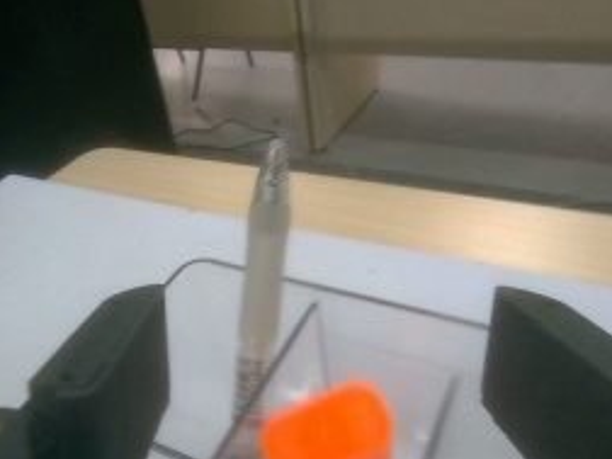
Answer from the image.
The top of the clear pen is 134 millimetres above the table.
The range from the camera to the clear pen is 140 millimetres.
